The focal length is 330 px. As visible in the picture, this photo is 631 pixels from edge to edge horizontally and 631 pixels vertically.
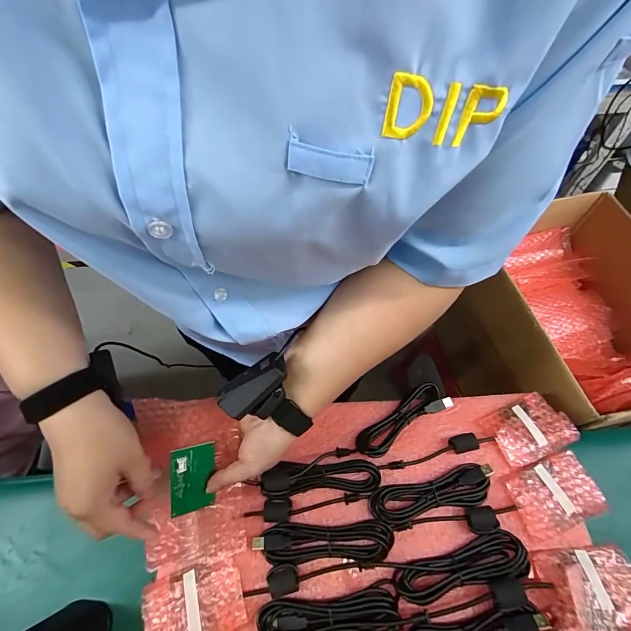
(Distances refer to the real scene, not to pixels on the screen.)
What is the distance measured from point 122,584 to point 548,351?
0.648m

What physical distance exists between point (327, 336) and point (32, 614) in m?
0.464

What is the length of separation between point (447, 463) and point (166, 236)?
0.427 meters

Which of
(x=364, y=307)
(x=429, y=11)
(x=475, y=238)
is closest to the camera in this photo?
(x=429, y=11)

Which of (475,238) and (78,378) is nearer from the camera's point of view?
(475,238)

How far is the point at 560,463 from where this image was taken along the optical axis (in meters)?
0.415

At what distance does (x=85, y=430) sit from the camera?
0.276 m

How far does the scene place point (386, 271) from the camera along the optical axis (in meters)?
0.292

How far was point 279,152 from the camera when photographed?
0.454ft

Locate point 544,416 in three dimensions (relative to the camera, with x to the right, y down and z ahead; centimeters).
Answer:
(30.8, 13.6, 44.5)

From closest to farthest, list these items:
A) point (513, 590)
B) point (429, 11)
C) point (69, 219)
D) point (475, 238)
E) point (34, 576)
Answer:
point (429, 11)
point (69, 219)
point (475, 238)
point (513, 590)
point (34, 576)

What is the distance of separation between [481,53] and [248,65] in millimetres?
85

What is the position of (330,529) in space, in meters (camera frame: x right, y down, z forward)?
(0.018, 0.247, 0.382)

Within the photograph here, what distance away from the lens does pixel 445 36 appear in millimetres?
117

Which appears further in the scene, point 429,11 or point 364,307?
point 364,307

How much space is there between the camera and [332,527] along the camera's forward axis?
0.384 m

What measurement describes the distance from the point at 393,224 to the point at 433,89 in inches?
2.31

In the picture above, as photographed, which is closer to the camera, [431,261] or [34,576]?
[431,261]

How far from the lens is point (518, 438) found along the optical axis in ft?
1.411

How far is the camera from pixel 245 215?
0.158m

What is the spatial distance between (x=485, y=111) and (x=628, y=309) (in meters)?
0.796

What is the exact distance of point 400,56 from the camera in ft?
0.391

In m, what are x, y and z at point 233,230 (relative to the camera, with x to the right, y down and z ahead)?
(-0.041, -0.043, 0.166)
